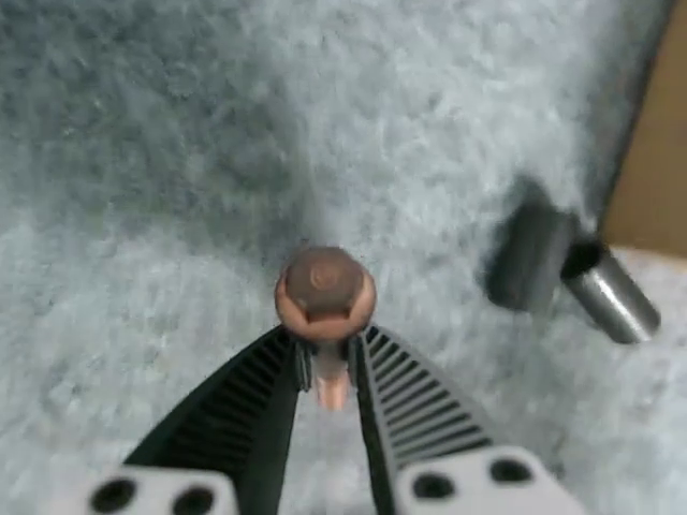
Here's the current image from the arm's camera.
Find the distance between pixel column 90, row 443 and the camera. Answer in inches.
Seen from the camera, pixel column 90, row 443 lies at a depth of 5.7 in.
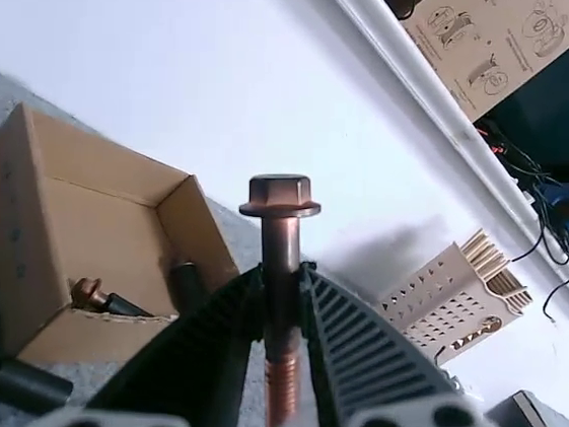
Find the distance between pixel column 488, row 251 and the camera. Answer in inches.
Seen from the camera, pixel column 488, row 251 lies at a depth of 23.6 in.
